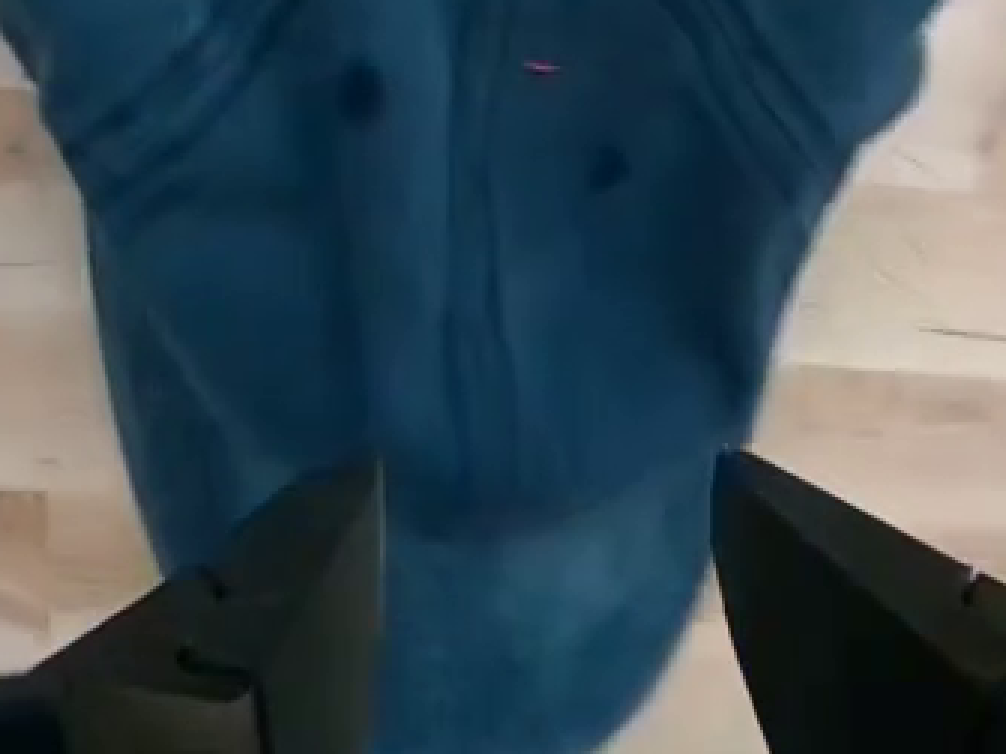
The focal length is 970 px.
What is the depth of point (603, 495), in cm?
20.9
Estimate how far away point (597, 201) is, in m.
0.20
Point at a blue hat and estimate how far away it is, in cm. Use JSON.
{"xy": [459, 28], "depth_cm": 18.0}
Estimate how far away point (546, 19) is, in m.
0.18
